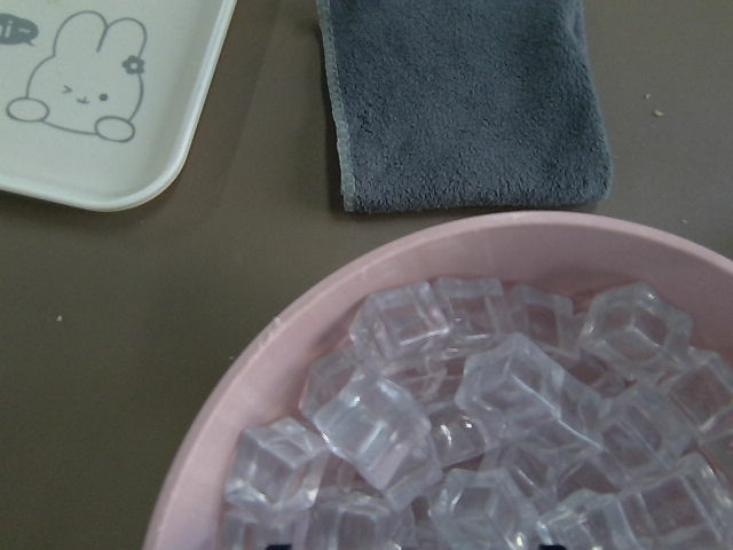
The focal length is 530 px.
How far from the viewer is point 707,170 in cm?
25.5

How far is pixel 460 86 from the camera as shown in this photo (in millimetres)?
247

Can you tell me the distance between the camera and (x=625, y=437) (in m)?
0.166

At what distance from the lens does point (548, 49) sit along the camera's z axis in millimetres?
247

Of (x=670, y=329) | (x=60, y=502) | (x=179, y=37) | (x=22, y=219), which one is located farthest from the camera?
(x=179, y=37)

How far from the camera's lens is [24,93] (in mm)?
246

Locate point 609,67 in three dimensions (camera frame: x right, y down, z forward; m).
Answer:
(0.121, -0.103, 0.265)

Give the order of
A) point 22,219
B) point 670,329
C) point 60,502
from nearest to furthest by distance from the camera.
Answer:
point 670,329 < point 60,502 < point 22,219

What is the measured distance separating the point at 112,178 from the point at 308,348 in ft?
0.465

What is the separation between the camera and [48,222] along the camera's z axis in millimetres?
235

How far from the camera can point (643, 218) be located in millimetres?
248

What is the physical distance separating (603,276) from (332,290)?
0.279ft

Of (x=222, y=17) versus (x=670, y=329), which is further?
(x=222, y=17)

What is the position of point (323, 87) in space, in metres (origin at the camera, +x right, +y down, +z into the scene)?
(-0.021, -0.089, 0.255)

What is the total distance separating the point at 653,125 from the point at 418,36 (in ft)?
0.403

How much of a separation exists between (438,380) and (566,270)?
0.174 ft

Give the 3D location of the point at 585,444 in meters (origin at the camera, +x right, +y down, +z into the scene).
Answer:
(0.069, 0.054, 0.167)

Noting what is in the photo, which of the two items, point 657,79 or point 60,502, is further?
point 657,79

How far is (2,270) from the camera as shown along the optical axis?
22.9 centimetres

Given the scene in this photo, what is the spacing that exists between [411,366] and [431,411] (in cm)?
1.6

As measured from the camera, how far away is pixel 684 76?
0.874 ft

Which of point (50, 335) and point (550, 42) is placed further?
point (550, 42)

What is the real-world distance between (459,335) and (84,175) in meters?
0.183
